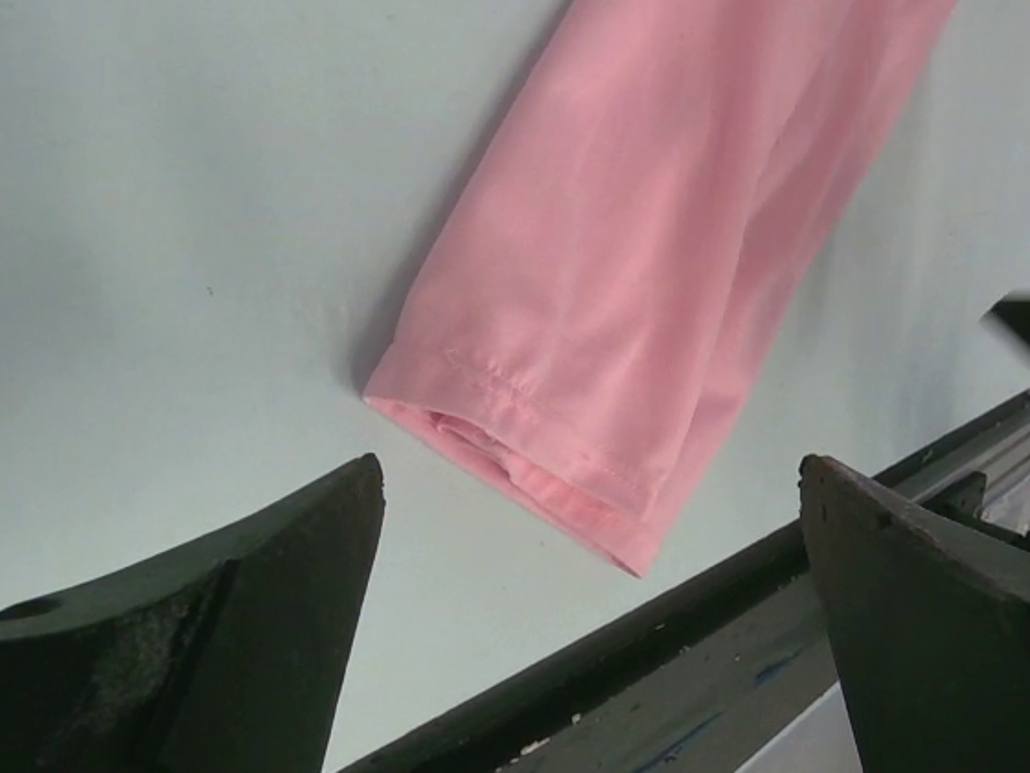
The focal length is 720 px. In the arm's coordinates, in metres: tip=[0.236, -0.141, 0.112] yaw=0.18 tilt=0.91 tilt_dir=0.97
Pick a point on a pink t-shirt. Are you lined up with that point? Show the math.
Pink t-shirt: pixel (679, 218)
Going straight down, the gripper lands at: (386, 386)
Error right in the picture ≈ 0.136 m
Error up in the picture ≈ 0.042 m
Picture right, in the arm's axes = (cos(yaw), sin(yaw)) = (cos(0.18), sin(0.18)) = (0.984, 0.179)
Picture up, in the arm's axes = (-sin(yaw), cos(yaw)) = (-0.179, 0.984)
Move = error right · picture right + error up · picture up = 0.136 · (0.984, 0.179) + 0.042 · (-0.179, 0.984) = (0.126, 0.066) m
Target = tip + move = (0.236, -0.141) + (0.126, 0.066) = (0.362, -0.075) m
Length of the move = √(0.126² + 0.066²) = 0.142 m
Lined up (within 0.02 m)? 0.142 ≥ 0.02, so no
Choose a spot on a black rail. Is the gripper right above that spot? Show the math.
Black rail: pixel (698, 680)
Going straight down, the gripper lands at: (386, 386)
Error right in the picture ≈ 0.175 m
Error up in the picture ≈ -0.211 m
Picture right, in the arm's axes = (cos(yaw), sin(yaw)) = (cos(0.18), sin(0.18)) = (0.984, 0.179)
Picture up, in the arm's axes = (-sin(yaw), cos(yaw)) = (-0.179, 0.984)
Move = error right · picture right + error up · picture up = 0.175 · (0.984, 0.179) + (-0.211) · (-0.179, 0.984) = (0.210, -0.176) m
Target = tip + move = (0.236, -0.141) + (0.210, -0.176) = (0.446, -0.317) m
Length of the move = √(0.210² + (-0.176)²) = 0.274 m
Lined up (within 0.02 m)? 0.274 ≥ 0.02, so no
